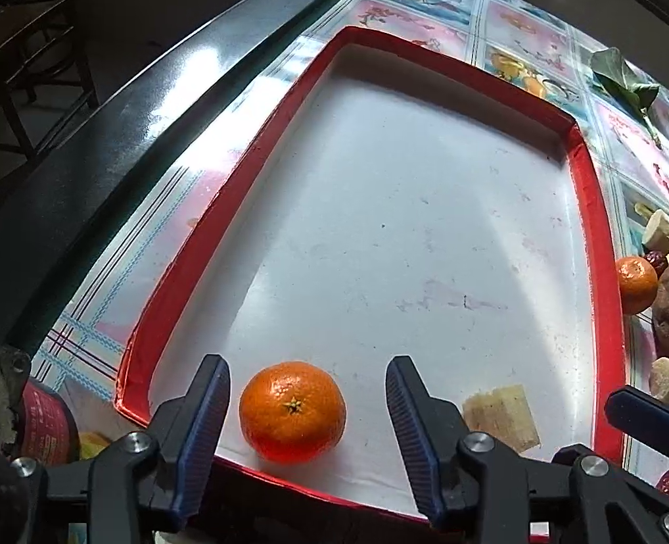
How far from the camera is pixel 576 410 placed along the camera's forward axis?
16.8 centimetres

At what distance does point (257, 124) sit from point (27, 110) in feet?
5.101

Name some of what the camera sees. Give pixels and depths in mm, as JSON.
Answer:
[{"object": "pale sugarcane chunk", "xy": [502, 418], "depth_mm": 134}, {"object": "red-rimmed tray", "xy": [591, 209], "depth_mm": 222}, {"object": "tangerine", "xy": [292, 412], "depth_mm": 118}]

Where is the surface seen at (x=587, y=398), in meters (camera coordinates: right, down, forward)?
(0.129, 0.064, 0.169)

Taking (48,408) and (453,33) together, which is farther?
(453,33)

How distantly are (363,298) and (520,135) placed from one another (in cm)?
19.7

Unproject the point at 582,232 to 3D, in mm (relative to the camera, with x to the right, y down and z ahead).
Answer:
(161, -24, 226)

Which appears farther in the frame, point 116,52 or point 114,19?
point 116,52

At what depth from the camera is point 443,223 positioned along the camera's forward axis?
211 mm

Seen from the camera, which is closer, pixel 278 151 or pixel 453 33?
pixel 278 151

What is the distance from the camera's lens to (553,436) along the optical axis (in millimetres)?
160

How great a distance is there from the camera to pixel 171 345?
14.7 cm

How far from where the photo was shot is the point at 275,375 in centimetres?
12.5

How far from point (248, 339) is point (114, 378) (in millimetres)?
59

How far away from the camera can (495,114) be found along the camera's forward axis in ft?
0.908

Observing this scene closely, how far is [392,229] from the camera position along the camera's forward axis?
202 millimetres

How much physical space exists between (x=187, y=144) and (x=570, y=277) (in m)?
0.237

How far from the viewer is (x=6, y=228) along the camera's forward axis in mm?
157
